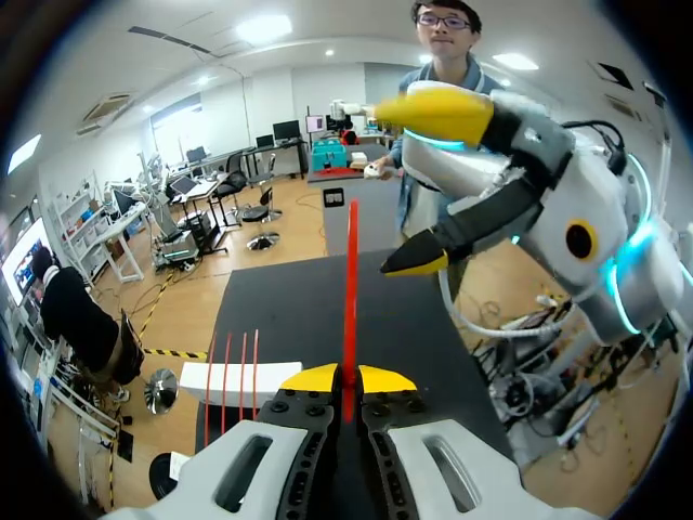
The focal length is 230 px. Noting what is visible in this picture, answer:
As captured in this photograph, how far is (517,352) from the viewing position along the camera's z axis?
0.902 m

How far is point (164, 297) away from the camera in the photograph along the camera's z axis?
5.841 feet

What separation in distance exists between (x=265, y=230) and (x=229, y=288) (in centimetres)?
217.9

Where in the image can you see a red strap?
(351, 294)

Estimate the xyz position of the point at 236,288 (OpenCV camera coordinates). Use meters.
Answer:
(-0.401, 0.073, 0.728)

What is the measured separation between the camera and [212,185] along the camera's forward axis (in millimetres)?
2005

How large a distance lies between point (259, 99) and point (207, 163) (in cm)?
180.8

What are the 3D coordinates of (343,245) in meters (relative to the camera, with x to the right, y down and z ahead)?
(-0.067, -0.192, 1.965)

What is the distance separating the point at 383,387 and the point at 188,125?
20.260ft

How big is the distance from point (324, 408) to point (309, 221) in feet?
9.669

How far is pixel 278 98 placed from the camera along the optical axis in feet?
11.993

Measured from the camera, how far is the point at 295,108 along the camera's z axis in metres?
3.903

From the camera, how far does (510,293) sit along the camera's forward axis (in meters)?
1.706

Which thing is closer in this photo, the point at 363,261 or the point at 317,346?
the point at 317,346

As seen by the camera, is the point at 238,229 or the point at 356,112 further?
the point at 238,229

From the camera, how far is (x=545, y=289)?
169.2 cm

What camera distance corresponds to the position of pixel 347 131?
3031 mm

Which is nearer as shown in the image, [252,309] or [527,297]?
[252,309]
